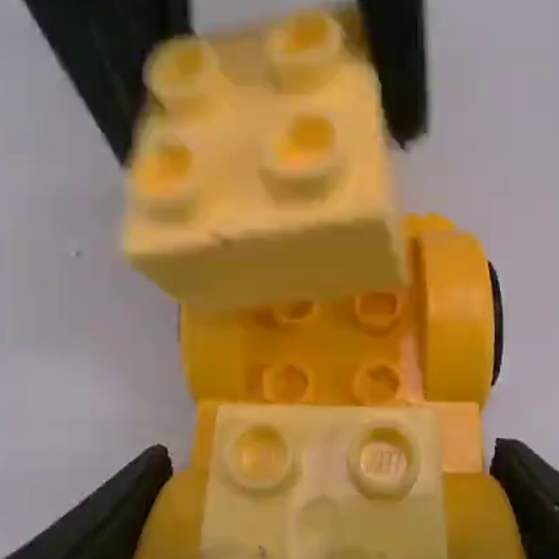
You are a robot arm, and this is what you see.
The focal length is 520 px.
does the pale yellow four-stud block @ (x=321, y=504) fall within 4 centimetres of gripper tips Yes
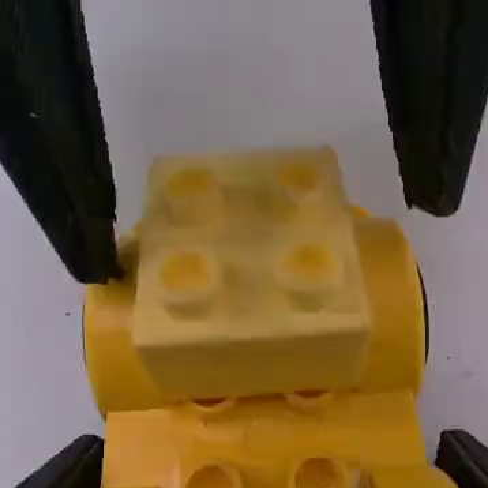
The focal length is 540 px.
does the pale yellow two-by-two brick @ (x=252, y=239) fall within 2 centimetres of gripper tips No
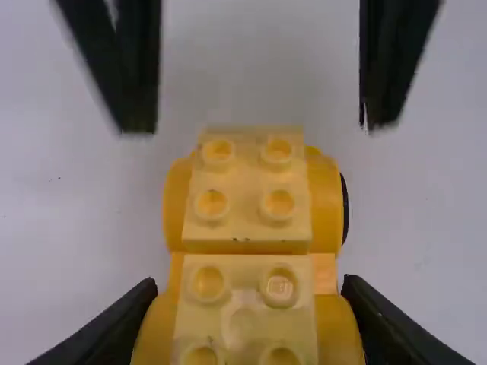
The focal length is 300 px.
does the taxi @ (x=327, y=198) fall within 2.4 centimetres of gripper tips No
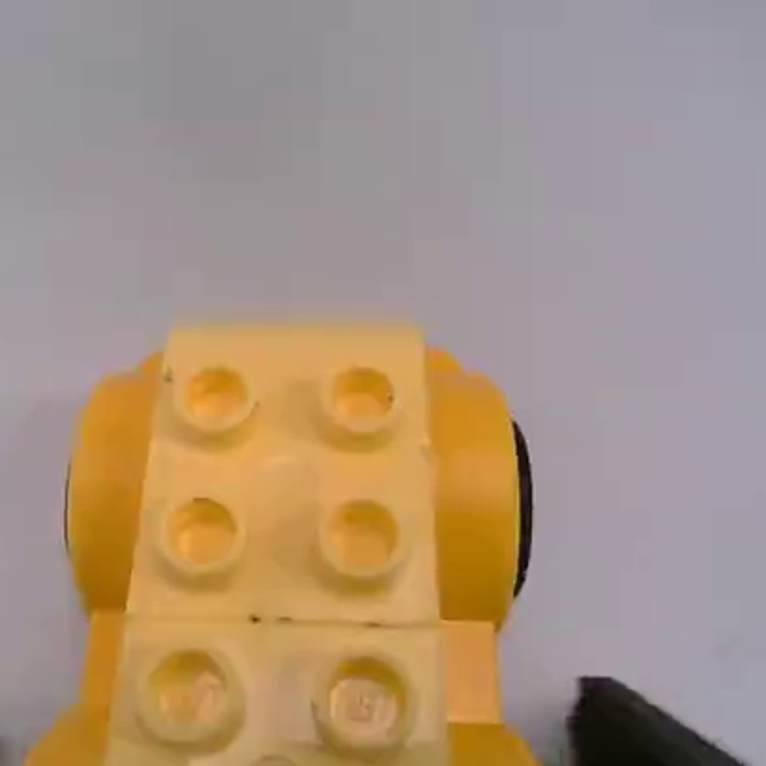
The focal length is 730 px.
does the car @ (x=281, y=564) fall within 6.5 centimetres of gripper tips Yes
